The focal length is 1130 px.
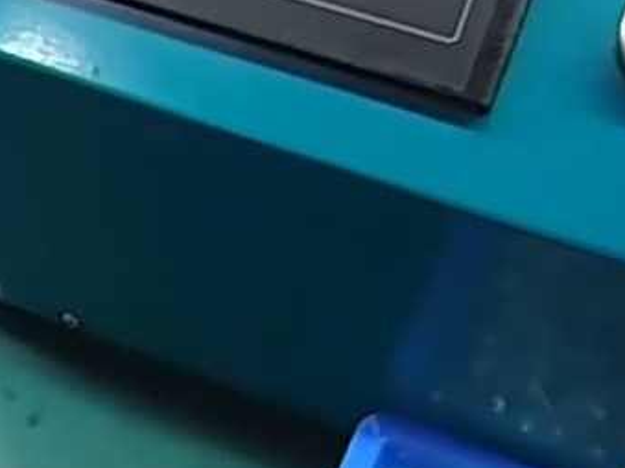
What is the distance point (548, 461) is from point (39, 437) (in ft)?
0.679

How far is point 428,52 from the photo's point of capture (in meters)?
0.340

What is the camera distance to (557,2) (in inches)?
13.32

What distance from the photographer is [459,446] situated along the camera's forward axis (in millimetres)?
438

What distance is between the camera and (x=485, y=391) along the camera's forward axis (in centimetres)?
46.1

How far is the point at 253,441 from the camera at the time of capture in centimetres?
45.0

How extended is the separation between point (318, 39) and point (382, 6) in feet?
0.071

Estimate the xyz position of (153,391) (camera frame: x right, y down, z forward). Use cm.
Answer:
(-6.7, 6.6, 47.1)

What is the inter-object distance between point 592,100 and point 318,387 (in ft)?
0.562

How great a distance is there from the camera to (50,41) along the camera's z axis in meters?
0.380

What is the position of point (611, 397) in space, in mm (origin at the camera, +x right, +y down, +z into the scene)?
(121, 66, 457)

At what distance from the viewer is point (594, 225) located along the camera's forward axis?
335 mm

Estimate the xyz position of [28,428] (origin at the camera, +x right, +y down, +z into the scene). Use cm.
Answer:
(-11.9, 8.2, 46.8)

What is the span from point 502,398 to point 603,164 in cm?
15.2

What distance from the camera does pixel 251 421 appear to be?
1.495 feet

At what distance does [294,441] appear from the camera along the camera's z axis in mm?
448
